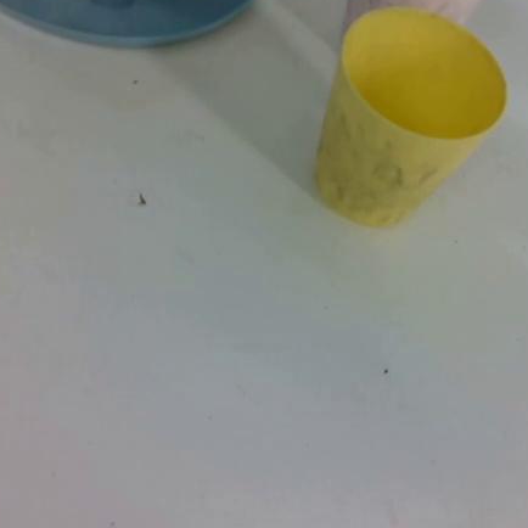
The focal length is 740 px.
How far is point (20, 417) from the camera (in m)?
0.287
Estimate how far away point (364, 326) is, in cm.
34.7
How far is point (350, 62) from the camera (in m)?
0.338
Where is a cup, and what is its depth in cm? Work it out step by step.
Position in the image: (417, 95)
Opposite edges: (387, 223), (439, 16)
Apparent size = sqrt((439 - 387)^2 + (223 - 16)^2) = 213 px
True size ≈ 10.0 cm
Depth = focal length * true size / apparent size = 740 * 10.0 / 213 = 34.7 cm
